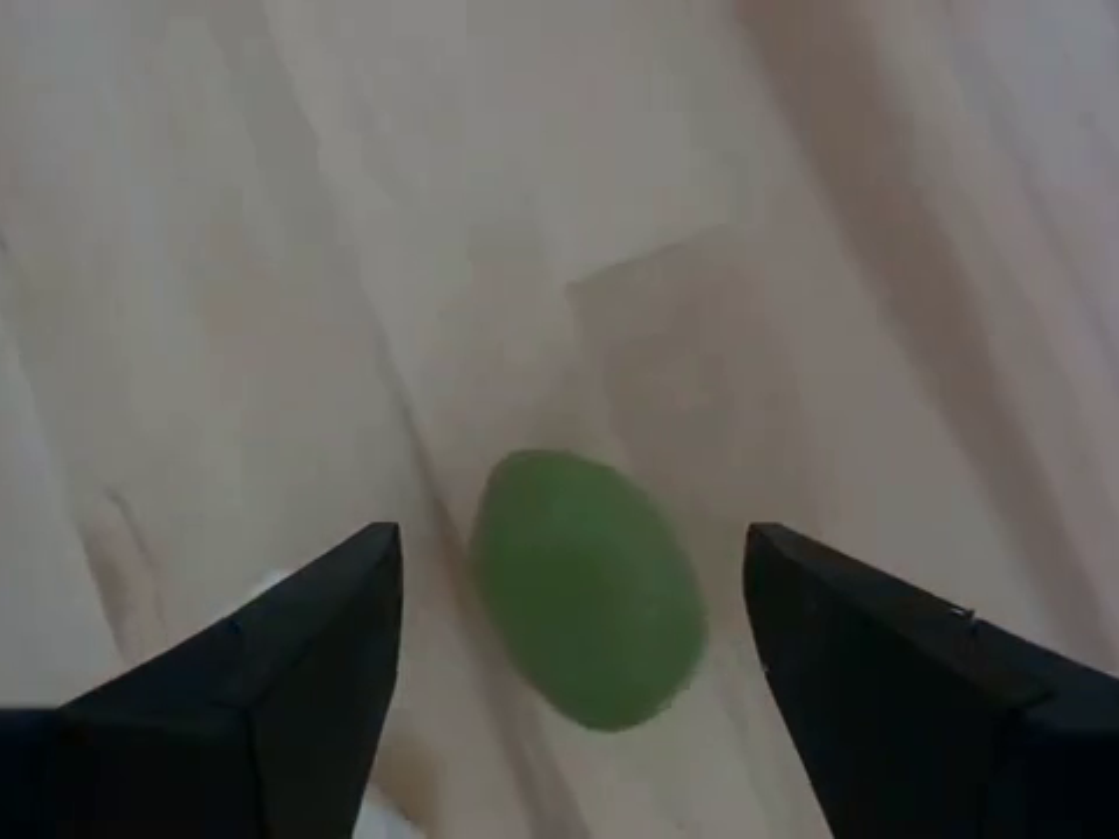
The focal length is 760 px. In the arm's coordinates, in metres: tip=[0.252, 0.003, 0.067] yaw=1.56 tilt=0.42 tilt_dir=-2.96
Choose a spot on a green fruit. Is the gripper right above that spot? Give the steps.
Green fruit: at (586, 586)
Going straight down, the gripper lands at: (582, 527)
Error right in the image ≈ 0.001 m
Error up in the image ≈ -0.011 m
Image right, in the arm's axes = (cos(yaw), sin(yaw)) = (cos(1.56), sin(1.56)) = (0.011, 1.000)
Image up, in the arm's axes = (-sin(yaw), cos(yaw)) = (-1.000, 0.011)
Move = error right × image right + error up × image up = 0.001 × (0.011, 1.000) + (-0.011) × (-1.000, 0.011) = (0.011, 0.001) m
New position = tip + move = (0.252, 0.003) + (0.011, 0.001) = (0.263, 0.004) m
Distance to move = √(0.011² + 0.001²) = 0.011 m
Lined up (within 0.02 m)? 0.011 < 0.02, so yes
